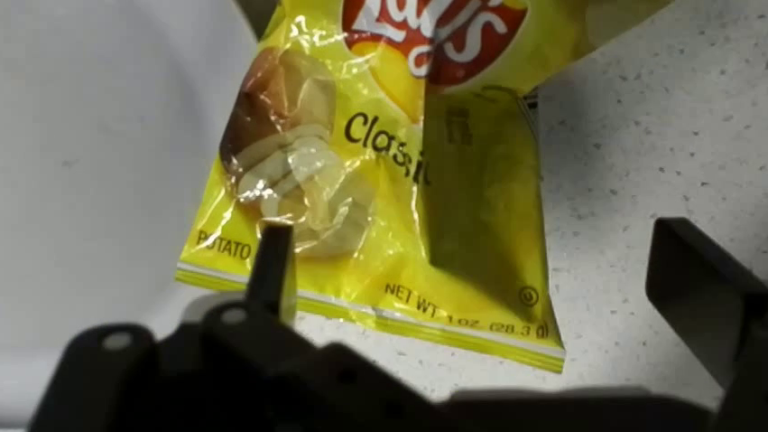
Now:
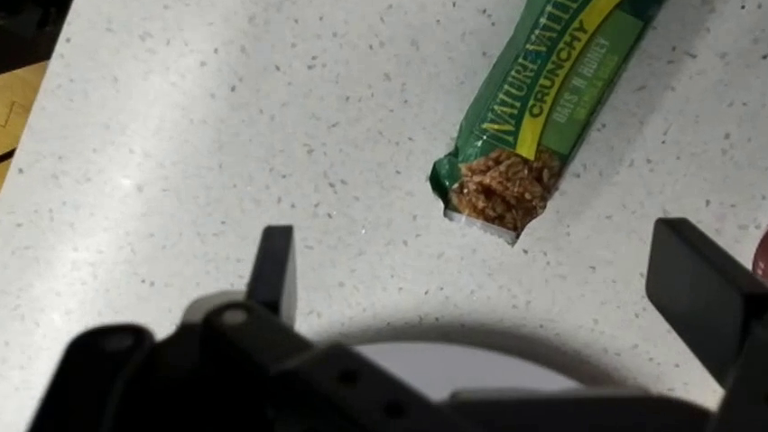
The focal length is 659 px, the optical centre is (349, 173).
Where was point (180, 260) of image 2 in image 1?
out of view
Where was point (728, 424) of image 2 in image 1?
on the gripper
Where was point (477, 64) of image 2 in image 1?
out of view
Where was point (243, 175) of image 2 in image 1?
out of view
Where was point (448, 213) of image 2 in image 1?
out of view
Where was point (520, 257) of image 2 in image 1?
out of view
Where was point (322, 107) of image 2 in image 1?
out of view
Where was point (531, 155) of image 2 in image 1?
out of view
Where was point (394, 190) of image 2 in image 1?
out of view
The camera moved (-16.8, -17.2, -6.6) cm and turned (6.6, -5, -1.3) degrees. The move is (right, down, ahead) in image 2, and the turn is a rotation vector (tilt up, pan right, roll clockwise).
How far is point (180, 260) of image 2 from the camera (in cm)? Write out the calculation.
Match in image 1: out of view, so can't triangulate
Depth by eye ≈ 29.8 cm
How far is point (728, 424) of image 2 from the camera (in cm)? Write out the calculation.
Match in image 1: it moves with the camera, so can't triangulate
Depth by eye ≈ 7.8 cm
